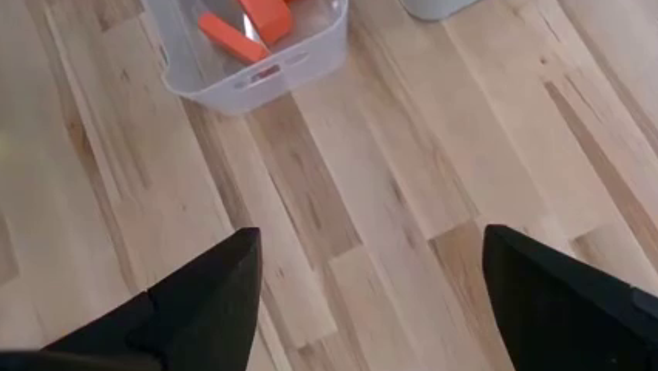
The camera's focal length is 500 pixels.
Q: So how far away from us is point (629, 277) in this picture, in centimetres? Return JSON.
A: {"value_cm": 35.6}
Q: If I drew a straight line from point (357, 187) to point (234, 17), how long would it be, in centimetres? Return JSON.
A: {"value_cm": 18.4}
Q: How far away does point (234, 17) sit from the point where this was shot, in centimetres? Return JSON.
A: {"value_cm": 42.9}
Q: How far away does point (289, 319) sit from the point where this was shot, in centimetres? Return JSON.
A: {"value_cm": 38.6}
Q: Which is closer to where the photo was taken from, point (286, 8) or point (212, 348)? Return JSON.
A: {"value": "point (212, 348)"}
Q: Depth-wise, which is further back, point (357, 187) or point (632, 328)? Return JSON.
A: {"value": "point (357, 187)"}
